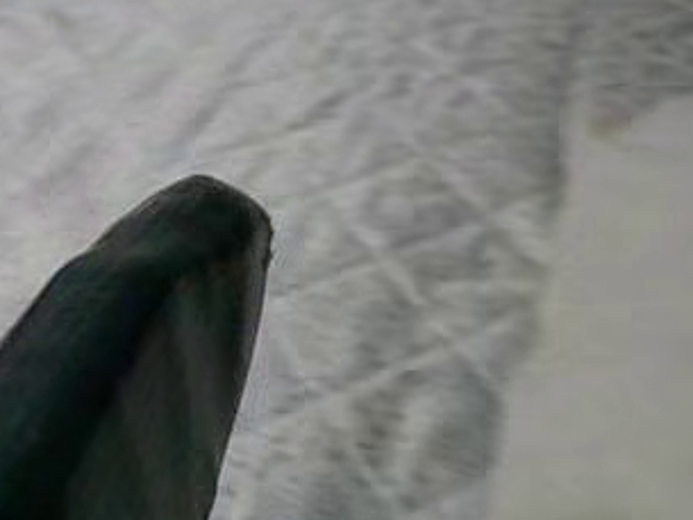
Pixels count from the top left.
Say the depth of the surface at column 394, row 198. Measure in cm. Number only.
74.7
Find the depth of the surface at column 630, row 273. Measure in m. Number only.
0.467
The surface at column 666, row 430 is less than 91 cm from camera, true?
yes
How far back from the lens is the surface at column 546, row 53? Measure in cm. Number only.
88.9
